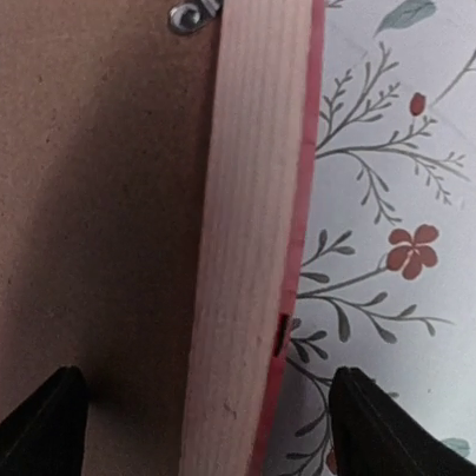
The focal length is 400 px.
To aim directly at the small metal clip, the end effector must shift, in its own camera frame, up.
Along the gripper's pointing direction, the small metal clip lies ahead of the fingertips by forty-one millimetres.
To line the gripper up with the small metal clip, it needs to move four millimetres left.
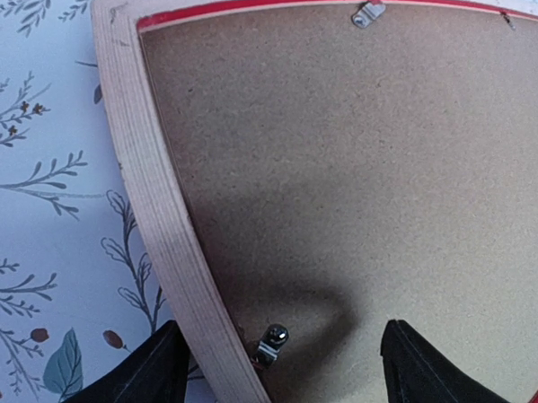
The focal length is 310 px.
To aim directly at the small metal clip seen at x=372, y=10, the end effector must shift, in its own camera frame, up.
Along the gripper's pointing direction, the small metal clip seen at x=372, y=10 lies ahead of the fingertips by eighty-five millimetres.
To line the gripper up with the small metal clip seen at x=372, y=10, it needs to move forty millimetres right.
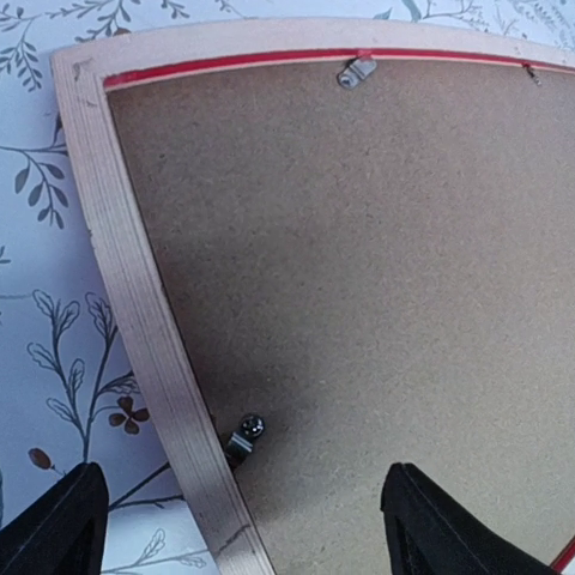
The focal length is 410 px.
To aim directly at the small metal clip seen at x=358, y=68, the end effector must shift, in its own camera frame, up.
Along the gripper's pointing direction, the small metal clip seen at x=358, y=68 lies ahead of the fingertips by one hundred eight millimetres.
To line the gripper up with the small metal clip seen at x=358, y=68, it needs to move forty-six millimetres right.
